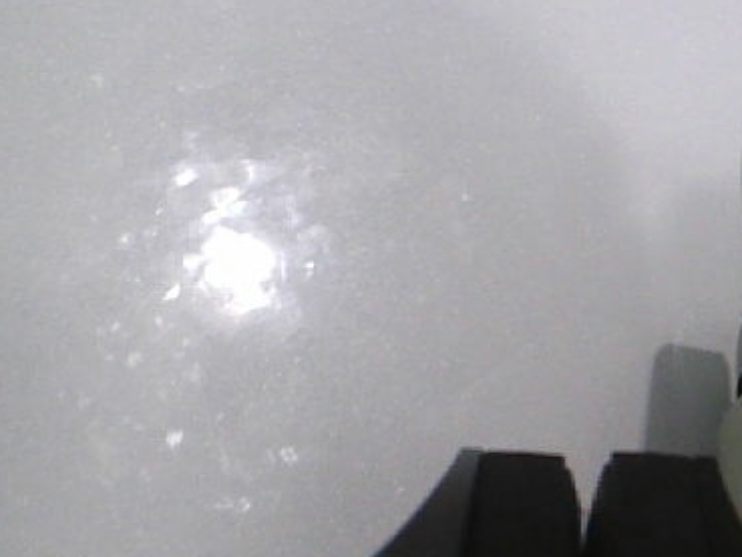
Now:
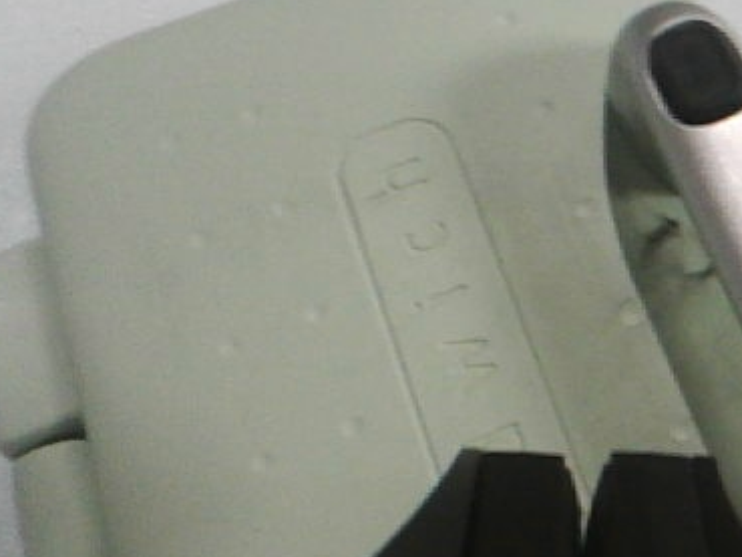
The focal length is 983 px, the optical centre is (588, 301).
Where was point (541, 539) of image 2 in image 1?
on the gripper
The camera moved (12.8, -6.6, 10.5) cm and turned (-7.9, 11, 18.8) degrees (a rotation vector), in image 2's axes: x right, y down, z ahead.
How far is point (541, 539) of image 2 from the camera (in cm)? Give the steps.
Match in image 1: it moves with the camera, so can't triangulate
Depth ≈ 9.7 cm
